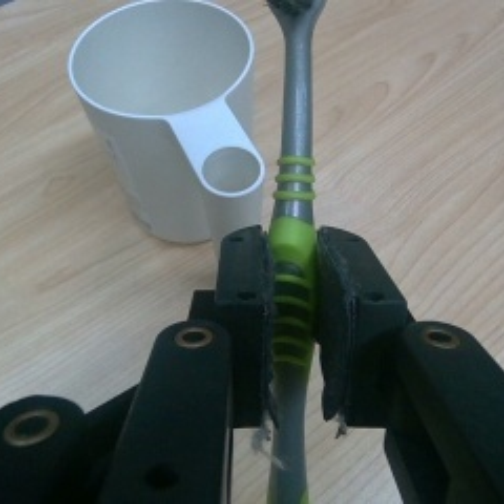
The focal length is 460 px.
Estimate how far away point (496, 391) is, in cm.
6.1
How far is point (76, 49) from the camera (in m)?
0.19
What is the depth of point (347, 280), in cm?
8.4
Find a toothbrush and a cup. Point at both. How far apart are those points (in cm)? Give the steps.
Toothbrush: pixel (292, 227), depth ≈ 10.2 cm
Cup: pixel (162, 55), depth ≈ 22.0 cm
Gap across the image ≈ 10.4 cm
Depth gap = 22.0 - 10.2 = 11.8 cm
Straight-line distance = √(gap across the image² + depth gap²) = √(10.4² + 11.8²) = 15.7 cm
